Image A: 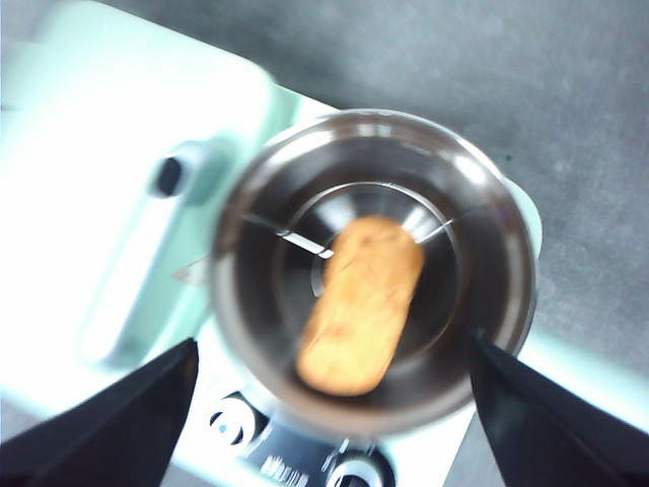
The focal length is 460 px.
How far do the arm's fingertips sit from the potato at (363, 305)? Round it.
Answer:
The potato at (363, 305) is 9 cm away.
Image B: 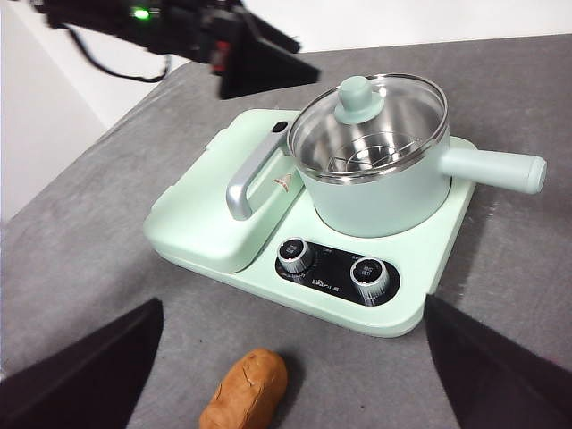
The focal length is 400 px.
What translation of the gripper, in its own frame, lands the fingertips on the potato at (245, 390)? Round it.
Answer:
It needs 4 cm to the left, 20 cm down and 17 cm forward.
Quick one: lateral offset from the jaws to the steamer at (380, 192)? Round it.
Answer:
Estimate: 8 cm to the right.
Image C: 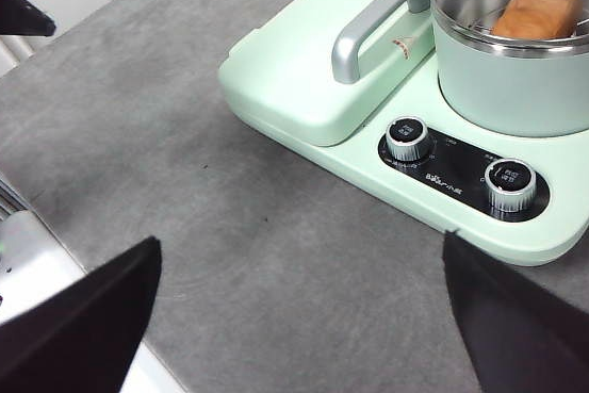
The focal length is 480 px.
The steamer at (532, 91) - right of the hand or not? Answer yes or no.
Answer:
Yes.
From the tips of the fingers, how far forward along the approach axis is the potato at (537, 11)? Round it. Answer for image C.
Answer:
25 cm more.
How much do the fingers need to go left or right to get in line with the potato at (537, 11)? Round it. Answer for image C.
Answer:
Maybe 17 cm to the right.
